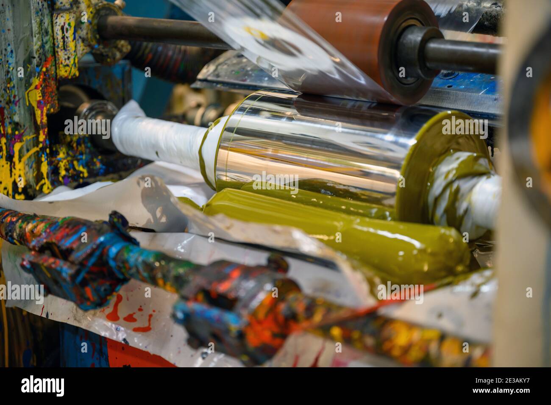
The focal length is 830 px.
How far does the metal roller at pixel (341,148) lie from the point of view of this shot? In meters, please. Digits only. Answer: 1.311
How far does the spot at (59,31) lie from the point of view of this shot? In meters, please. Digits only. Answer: 1.671
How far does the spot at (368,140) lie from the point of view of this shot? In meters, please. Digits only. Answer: 1.298
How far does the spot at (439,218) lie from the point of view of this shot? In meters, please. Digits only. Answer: 1.281
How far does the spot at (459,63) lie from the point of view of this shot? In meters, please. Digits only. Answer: 1.307
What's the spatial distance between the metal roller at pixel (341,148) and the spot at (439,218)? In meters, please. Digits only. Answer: 0.187
